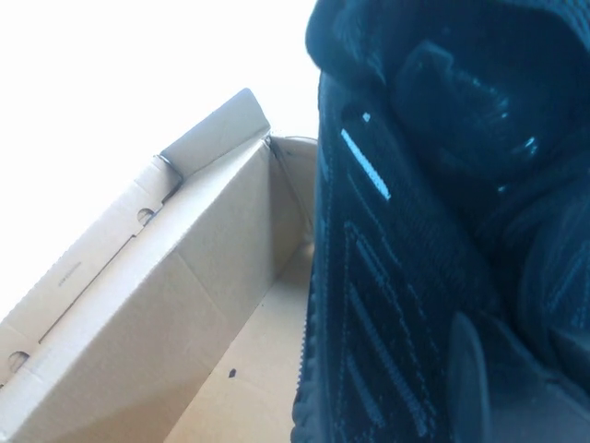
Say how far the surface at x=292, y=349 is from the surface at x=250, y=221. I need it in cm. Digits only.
11.2
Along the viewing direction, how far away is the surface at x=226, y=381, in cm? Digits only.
45.0
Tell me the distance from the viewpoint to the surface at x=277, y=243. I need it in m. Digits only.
0.510
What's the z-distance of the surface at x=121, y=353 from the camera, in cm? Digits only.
39.1
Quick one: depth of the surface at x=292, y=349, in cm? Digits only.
45.9
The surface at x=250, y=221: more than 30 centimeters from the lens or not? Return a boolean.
true
